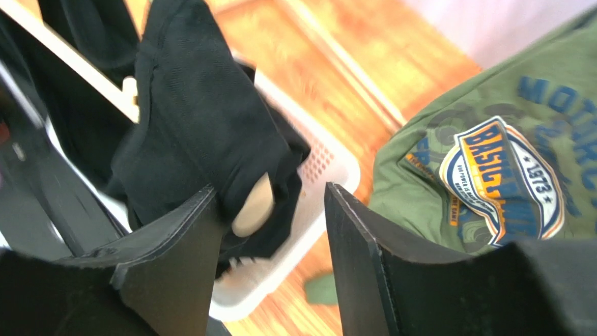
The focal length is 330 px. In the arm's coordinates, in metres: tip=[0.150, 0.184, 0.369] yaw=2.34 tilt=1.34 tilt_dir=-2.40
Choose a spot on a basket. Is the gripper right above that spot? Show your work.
Basket: at (255, 278)
Going straight down, the gripper lands at: (241, 271)
Error right in the image ≈ 0.016 m
Error up in the image ≈ -0.013 m
Image right, in the arm's axes = (cos(yaw), sin(yaw)) = (cos(2.34), sin(2.34)) = (-0.696, 0.718)
Image up, in the arm's axes = (-sin(yaw), cos(yaw)) = (-0.718, -0.696)
Move = error right × image right + error up × image up = 0.016 × (-0.696, 0.718) + (-0.013) × (-0.718, -0.696) = (-0.002, 0.021) m
New position = tip + move = (0.150, 0.184) + (-0.002, 0.021) = (0.148, 0.205) m
Distance to move = √((-0.002)² + 0.021²) = 0.021 m
Lined up (within 0.02 m)? 0.021 ≥ 0.02, so no
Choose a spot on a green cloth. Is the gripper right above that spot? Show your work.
Green cloth: at (490, 164)
Going straight down, the gripper lands at: (241, 271)
Error right in the image ≈ 0.296 m
Error up in the image ≈ 0.113 m
Image right, in the arm's axes = (cos(yaw), sin(yaw)) = (cos(2.34), sin(2.34)) = (-0.696, 0.718)
Image up, in the arm's axes = (-sin(yaw), cos(yaw)) = (-0.718, -0.696)
Move = error right × image right + error up × image up = 0.296 × (-0.696, 0.718) + 0.113 × (-0.718, -0.696) = (-0.287, 0.134) m
New position = tip + move = (0.150, 0.184) + (-0.287, 0.134) = (-0.137, 0.318) m
Distance to move = √((-0.287)² + 0.134²) = 0.317 m
Lined up (within 0.02 m)? 0.317 ≥ 0.02, so no
